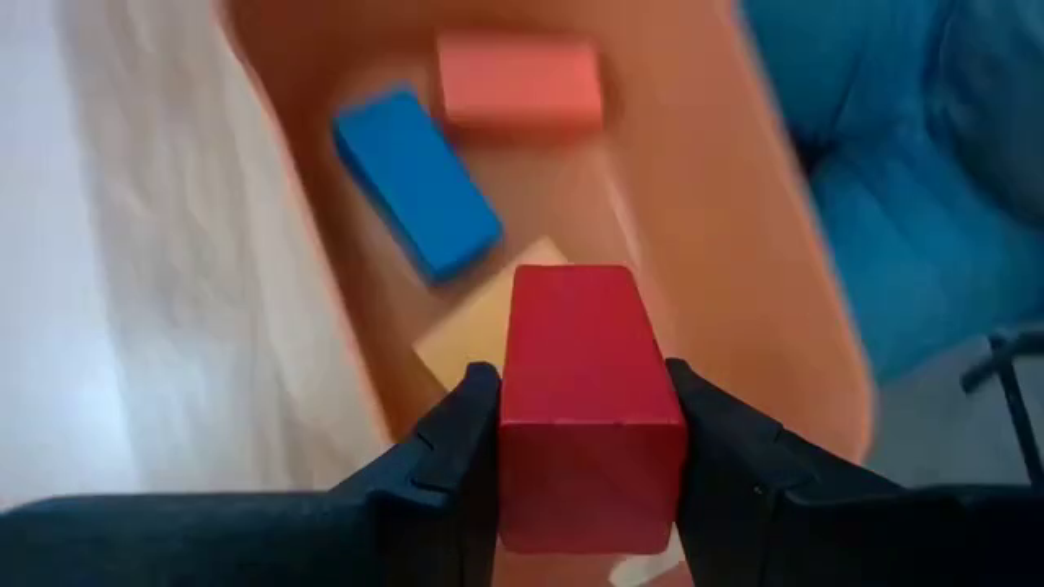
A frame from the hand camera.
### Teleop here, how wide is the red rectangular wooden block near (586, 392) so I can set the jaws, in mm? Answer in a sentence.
It measures about 28 mm.

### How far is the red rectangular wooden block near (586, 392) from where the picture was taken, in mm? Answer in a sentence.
The red rectangular wooden block near (586, 392) sits about 84 mm away.

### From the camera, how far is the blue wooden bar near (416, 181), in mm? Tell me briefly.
Roughly 173 mm from the viewpoint.

